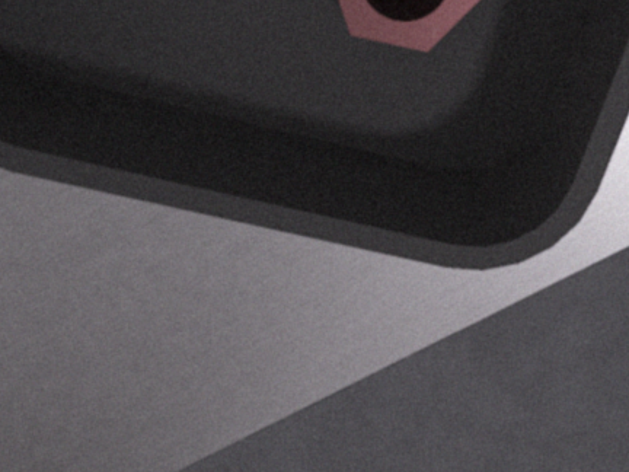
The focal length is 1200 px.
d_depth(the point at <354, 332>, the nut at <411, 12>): 7 centimetres
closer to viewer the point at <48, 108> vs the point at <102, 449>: the point at <48, 108>
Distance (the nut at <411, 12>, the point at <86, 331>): 16 centimetres
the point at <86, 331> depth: 42 centimetres
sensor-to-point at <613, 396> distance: 149 centimetres
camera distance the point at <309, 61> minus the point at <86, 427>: -7 centimetres
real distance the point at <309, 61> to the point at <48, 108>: 8 centimetres
